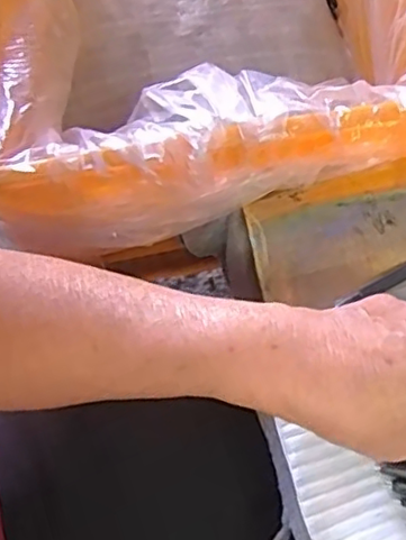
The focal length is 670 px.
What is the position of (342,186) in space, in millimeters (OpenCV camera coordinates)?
(94, -57, 446)

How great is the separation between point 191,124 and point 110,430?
0.197 m

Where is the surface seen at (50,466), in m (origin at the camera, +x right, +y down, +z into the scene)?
(-0.088, 0.111, 0.439)

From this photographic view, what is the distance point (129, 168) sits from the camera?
41.1 cm

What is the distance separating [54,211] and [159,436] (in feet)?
0.509

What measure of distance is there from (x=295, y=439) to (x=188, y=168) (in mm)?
162

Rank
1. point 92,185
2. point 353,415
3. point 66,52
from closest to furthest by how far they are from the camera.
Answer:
1. point 353,415
2. point 92,185
3. point 66,52

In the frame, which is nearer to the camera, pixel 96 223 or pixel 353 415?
pixel 353 415

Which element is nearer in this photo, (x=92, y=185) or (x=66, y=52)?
(x=92, y=185)

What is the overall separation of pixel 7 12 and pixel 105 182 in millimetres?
158

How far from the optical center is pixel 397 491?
364mm

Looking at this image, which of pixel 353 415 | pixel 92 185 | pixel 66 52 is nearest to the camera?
pixel 353 415

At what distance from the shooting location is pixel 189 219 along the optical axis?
0.440m

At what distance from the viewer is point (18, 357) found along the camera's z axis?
12.44 inches

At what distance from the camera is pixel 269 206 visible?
0.438 meters

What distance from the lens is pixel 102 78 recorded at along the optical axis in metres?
0.625

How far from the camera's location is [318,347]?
0.301m

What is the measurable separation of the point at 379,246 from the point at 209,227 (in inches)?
4.31

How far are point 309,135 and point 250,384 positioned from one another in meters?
0.180

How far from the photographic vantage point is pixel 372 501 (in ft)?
1.198

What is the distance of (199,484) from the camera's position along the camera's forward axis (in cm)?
45.2

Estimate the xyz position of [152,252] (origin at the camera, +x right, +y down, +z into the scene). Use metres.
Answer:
(-0.033, -0.014, 0.452)
